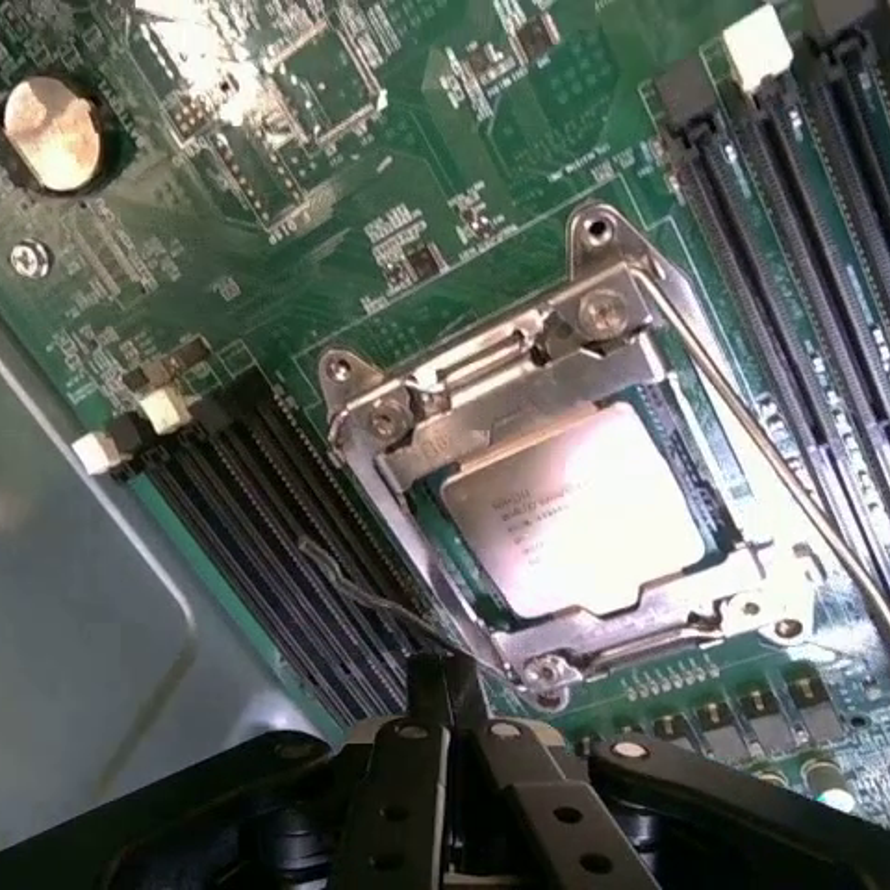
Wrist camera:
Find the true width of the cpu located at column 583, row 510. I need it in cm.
4 cm
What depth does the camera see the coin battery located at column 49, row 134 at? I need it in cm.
14 cm
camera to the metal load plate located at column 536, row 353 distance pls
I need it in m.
0.14 m
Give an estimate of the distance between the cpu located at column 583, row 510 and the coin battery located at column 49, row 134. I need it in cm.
13 cm
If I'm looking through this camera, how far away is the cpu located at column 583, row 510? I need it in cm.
15 cm
